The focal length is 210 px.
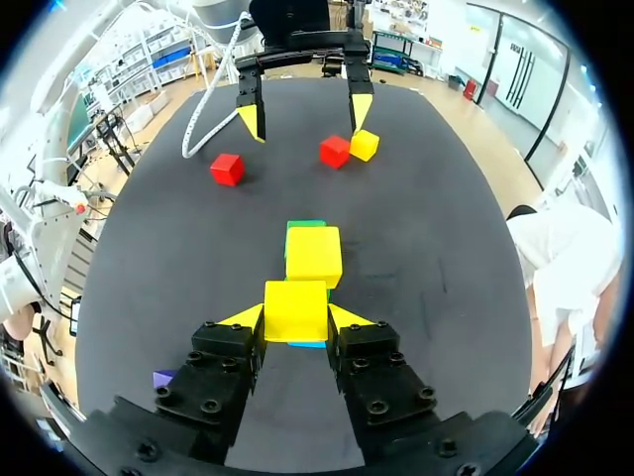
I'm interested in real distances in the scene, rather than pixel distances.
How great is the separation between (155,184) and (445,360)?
0.452 metres

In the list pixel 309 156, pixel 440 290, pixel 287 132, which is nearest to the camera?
pixel 440 290

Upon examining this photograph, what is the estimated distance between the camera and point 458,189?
0.830ft

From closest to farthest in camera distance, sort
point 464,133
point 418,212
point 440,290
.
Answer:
point 440,290 → point 418,212 → point 464,133

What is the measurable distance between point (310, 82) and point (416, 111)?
0.270m

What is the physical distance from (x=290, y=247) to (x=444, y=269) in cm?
18.6

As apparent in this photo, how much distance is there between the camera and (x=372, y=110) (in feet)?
1.178

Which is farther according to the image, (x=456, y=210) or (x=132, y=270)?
(x=456, y=210)

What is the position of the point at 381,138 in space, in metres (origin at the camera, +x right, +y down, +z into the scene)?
(0.131, -0.155, 0.309)

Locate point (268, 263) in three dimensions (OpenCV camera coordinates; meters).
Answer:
(-0.034, 0.032, 0.206)

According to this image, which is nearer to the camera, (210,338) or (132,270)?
(210,338)

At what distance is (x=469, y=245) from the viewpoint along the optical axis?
0.679ft

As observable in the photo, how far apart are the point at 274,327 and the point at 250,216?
0.166 meters

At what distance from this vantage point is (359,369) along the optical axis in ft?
0.196

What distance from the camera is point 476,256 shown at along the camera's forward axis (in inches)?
7.82

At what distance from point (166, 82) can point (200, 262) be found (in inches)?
199.91

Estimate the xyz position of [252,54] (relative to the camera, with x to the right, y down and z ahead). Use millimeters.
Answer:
(-54, -187, 157)

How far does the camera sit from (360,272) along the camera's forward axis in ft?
0.652

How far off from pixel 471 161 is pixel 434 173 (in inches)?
5.21

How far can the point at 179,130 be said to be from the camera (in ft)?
1.151

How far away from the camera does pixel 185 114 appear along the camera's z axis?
388 millimetres

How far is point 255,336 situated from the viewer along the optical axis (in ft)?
0.249

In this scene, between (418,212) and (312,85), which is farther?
(312,85)
